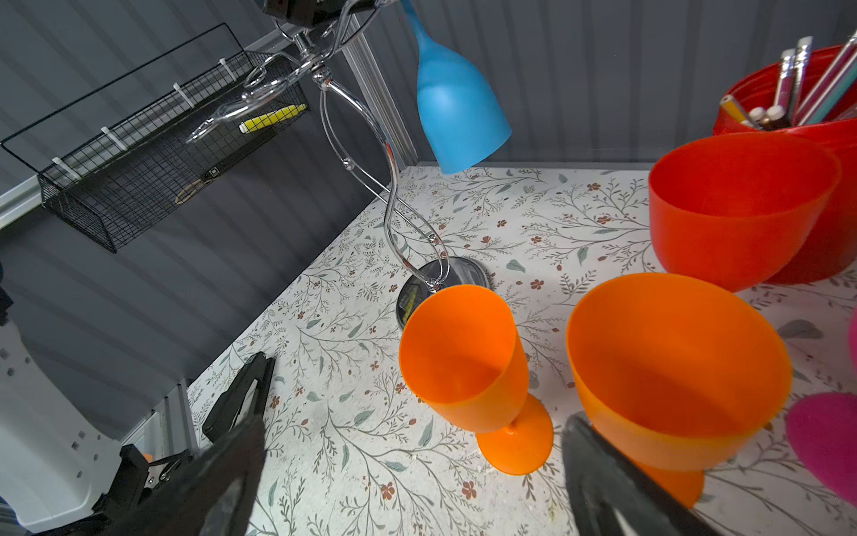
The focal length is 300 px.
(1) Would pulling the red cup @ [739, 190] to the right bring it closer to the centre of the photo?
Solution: No.
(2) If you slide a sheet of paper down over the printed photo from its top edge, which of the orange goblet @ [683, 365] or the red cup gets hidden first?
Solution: The red cup.
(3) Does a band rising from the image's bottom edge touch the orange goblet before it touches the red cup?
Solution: Yes.
